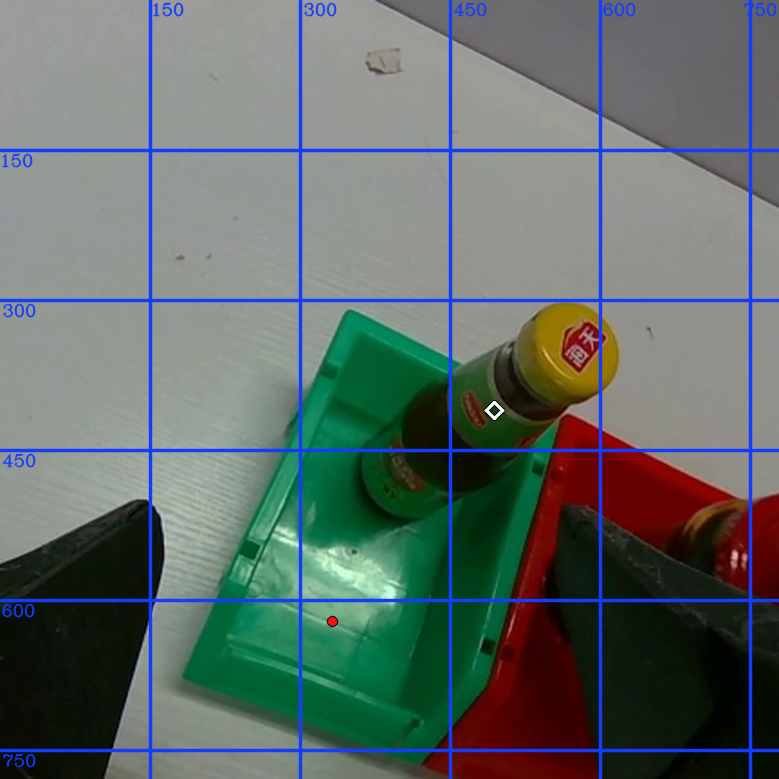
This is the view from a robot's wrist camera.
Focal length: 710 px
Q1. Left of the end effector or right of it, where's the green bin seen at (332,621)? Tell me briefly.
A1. left

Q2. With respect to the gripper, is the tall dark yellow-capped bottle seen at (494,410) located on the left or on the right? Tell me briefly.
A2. From what I can see, right.

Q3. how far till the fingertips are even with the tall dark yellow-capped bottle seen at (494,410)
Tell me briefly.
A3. About 0.089 m.

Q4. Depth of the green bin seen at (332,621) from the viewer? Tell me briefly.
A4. Looks like 0.369 m.

